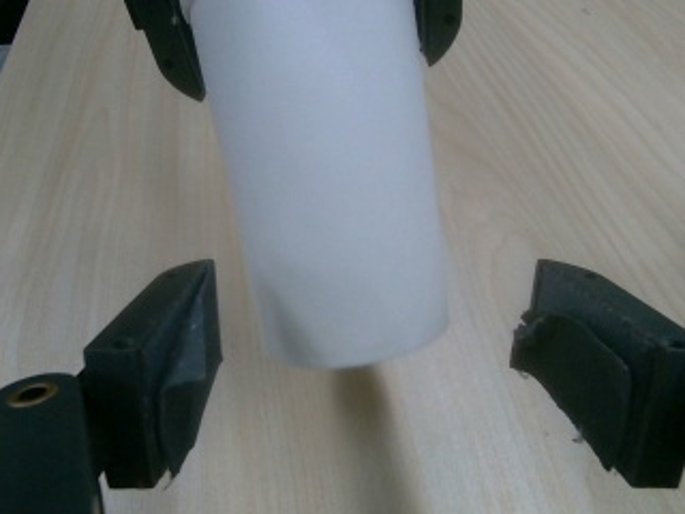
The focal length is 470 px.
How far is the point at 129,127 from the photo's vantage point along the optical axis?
25.2 centimetres

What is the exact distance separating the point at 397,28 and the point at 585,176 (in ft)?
0.560

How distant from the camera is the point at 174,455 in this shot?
0.225 ft

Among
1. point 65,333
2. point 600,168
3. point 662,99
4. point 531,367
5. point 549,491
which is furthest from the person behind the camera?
point 662,99

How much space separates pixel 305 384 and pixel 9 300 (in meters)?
0.129

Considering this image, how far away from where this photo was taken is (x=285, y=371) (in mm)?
173

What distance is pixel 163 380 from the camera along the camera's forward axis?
0.068 meters

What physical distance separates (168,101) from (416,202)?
0.209 metres

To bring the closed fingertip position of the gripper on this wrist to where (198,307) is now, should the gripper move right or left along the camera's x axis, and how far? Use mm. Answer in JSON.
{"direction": "left", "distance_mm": 31}

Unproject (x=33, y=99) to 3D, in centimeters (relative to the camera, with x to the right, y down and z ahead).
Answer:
(-18.2, -9.2, 26.7)

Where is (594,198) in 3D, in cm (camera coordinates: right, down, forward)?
(12.1, -2.8, 22.6)

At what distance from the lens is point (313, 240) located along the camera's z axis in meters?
0.104

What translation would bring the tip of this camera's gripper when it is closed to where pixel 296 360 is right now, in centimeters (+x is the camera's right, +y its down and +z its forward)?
(-1.7, 1.9, 0.1)

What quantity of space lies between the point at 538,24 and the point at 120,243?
0.300m

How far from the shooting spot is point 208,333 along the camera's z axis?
8.4cm

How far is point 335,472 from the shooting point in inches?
6.03

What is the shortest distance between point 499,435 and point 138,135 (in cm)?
22.5

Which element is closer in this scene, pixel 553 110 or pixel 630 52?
pixel 553 110

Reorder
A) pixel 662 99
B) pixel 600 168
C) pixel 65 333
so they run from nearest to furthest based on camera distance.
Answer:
pixel 65 333, pixel 600 168, pixel 662 99

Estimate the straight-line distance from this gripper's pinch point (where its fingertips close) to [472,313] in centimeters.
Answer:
9.0

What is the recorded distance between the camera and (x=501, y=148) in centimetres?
24.5

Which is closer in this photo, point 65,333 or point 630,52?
point 65,333

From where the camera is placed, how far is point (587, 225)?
0.709ft

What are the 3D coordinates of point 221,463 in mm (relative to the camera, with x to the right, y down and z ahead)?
(-40, 69, 154)

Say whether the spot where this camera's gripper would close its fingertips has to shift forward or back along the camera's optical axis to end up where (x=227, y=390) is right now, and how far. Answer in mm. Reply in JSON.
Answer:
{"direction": "forward", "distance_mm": 56}

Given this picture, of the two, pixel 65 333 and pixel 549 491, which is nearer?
pixel 549 491
